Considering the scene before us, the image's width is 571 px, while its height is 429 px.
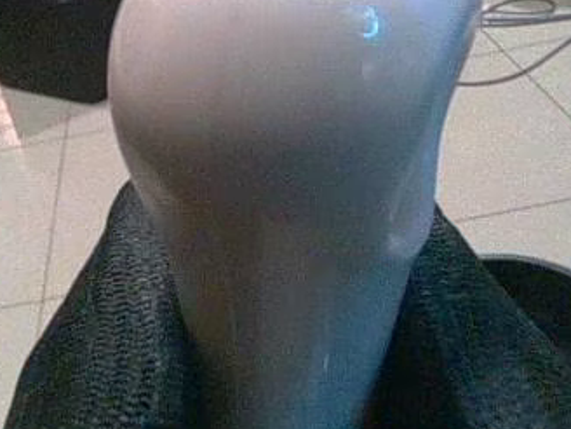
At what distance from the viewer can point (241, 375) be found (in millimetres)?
63

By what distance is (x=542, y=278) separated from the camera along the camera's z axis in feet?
2.670

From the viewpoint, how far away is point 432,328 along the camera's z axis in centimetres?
6.8

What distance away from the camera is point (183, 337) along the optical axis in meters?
0.063
